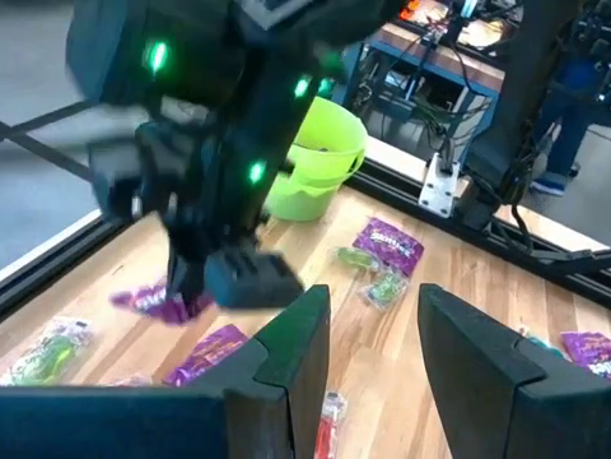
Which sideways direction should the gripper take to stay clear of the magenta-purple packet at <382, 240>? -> left
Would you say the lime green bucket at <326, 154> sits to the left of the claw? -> yes
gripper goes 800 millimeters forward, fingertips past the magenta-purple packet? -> yes
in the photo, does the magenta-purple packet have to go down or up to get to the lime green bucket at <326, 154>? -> up
